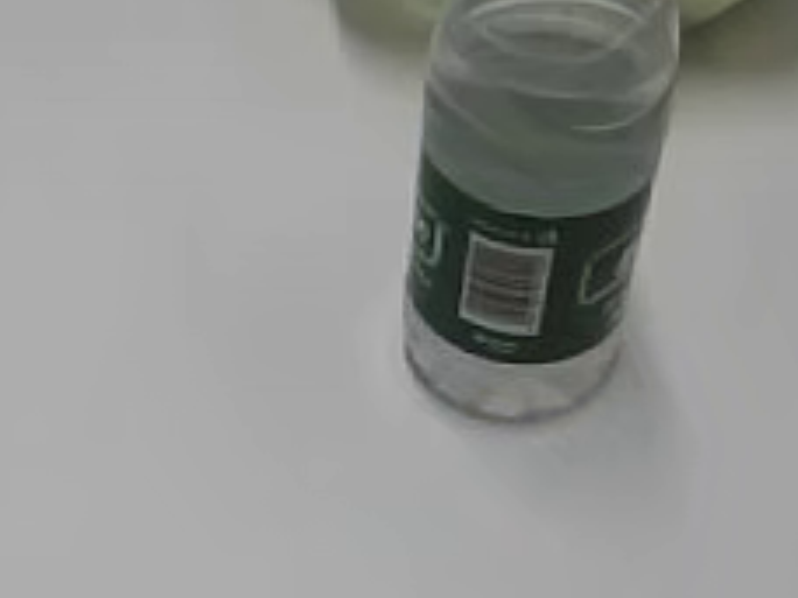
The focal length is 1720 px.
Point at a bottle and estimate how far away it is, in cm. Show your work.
Location: (558, 36)
Endpoints: (428, 67), (667, 107)
Size in the image = sqrt((667 - 428)**2 + (107 - 67)**2) = 242 px
Real size ~ 5.5 cm
Depth = focal length * real size / size in the image = 1720 * 5.5 / 242 = 39.1 cm
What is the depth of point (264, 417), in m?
0.464
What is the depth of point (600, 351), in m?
0.455
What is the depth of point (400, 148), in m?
0.541
